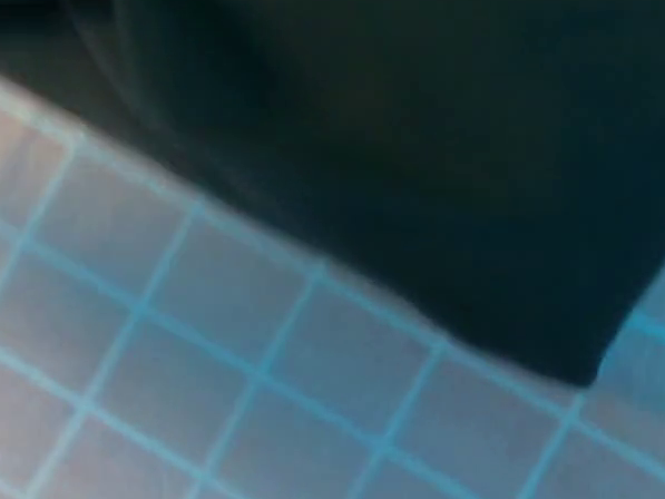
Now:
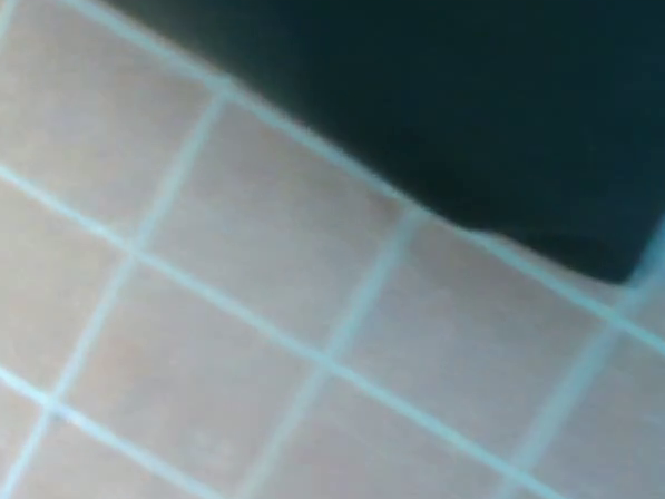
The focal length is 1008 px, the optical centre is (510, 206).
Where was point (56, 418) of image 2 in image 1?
[204, 485]
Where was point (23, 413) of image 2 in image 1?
[180, 482]
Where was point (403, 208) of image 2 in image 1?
[429, 349]
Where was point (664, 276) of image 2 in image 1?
[598, 387]
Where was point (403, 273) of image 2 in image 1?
[432, 386]
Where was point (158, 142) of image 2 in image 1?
[278, 303]
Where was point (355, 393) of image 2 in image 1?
[400, 467]
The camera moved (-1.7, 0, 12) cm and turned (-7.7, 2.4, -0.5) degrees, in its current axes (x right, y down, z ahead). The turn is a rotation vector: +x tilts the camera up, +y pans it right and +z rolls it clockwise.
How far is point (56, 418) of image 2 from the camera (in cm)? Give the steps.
Match in image 1: (204, 485)
Lens distortion: small
Without the rotation = (204, 485) rotated by (7.7, -2.4, 0.5) degrees = (165, 344)
Shift in x = 165 - 56 = 109 px
Pixels from centre = 165 - 510 = -345 px
Depth = (focal length * move right - pixels from centre * move ahead) / shift = (1008 * (-1.7) - (-345) * 12) / 109 = (-1713.6 - (-4140)) / 109 = 2426.4 / 109 = 22.3 cm
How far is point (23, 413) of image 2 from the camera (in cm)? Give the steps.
Match in image 1: (180, 482)
Lens distortion: small
Without the rotation = (180, 482) rotated by (7.7, -2.4, 0.5) degrees = (140, 341)
Shift in x = 140 - 23 = 117 px
Pixels from centre = 140 - 510 = -370 px
Depth = (focal length * move right - pixels from centre * move ahead) / shift = (1008 * (-1.7) - (-370) * 12) / 117 = (-1713.6 - (-4440)) / 117 = 2726.4 / 117 = 23.3 cm
